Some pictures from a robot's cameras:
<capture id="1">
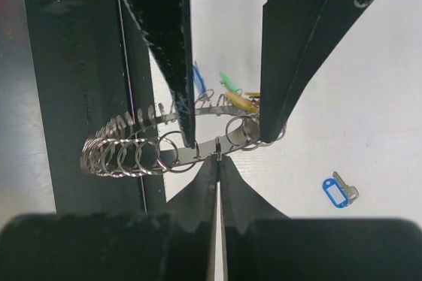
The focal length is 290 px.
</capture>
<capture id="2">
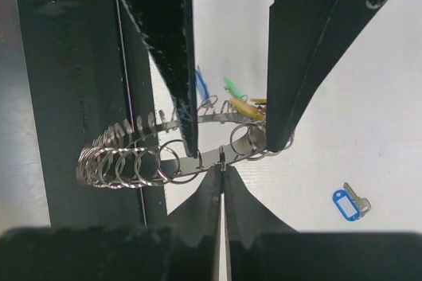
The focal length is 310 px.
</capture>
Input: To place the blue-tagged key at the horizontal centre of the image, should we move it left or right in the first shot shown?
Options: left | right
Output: left
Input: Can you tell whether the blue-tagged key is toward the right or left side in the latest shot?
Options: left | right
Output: right
